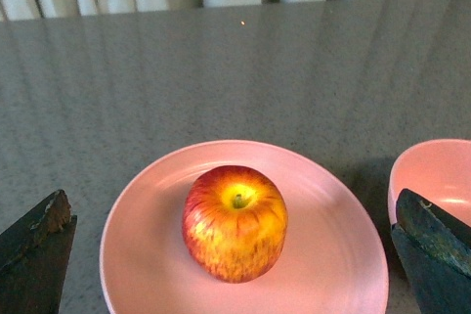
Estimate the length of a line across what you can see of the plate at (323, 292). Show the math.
Physical size ≈ 19.2 cm
Edge pixels: (102, 241), (380, 241)
Apparent size = 380 - 102 = 278 px
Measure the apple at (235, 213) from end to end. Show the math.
Physical size ≈ 7.4 cm
Edge pixels: (224, 280), (243, 166)
Apparent size = √((243 - 224)² + (280 - 166)²) = 116 px
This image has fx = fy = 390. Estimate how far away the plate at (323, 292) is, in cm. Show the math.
Depth = focal length × physical size / apparent size = 390 × 19.2 / 278 = 26.9 cm
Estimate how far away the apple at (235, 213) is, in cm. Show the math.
Depth = focal length × physical size / apparent size = 390 × 7.4 / 116 = 24.9 cm
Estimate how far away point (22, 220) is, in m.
0.084
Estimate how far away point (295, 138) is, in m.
0.390
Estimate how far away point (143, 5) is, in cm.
62.0
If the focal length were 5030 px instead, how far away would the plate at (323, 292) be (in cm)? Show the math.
Depth = focal length × physical size / apparent size = 5030 × 19.2 / 278 = 347.4 cm
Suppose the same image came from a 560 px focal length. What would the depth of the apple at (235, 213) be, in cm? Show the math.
Depth = focal length × physical size / apparent size = 560 × 7.4 / 116 = 35.7 cm
